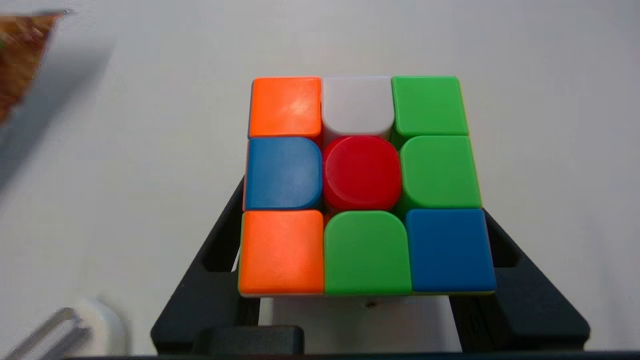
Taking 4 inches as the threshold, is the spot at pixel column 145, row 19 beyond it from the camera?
Yes.
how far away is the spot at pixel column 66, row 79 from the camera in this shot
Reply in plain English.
The camera is separated from the spot at pixel column 66, row 79 by 168 millimeters.
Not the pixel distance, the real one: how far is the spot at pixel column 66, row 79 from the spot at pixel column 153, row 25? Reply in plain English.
The spot at pixel column 66, row 79 and the spot at pixel column 153, row 25 sit about 54 millimeters from each other.
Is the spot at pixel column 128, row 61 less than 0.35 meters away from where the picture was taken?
Yes.
